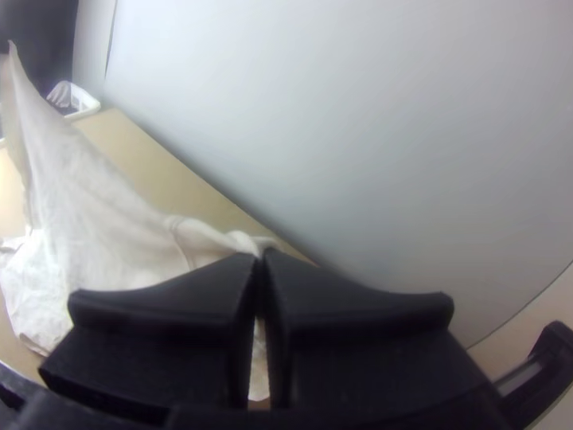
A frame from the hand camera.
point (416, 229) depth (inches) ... 24.7
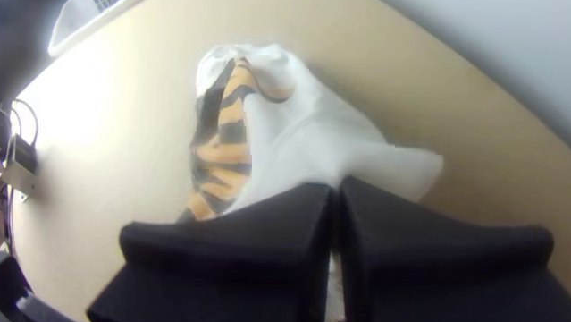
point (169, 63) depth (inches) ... 17.4
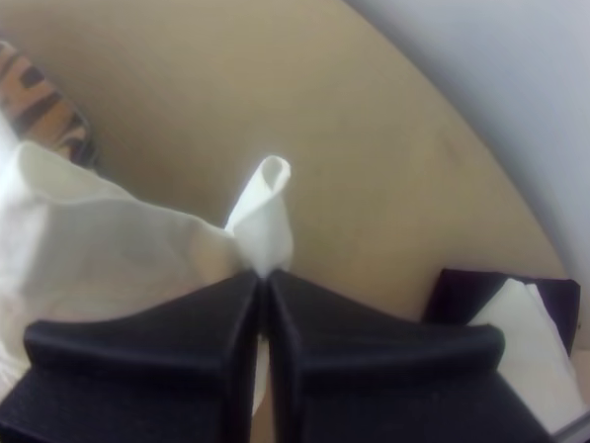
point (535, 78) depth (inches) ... 11.0
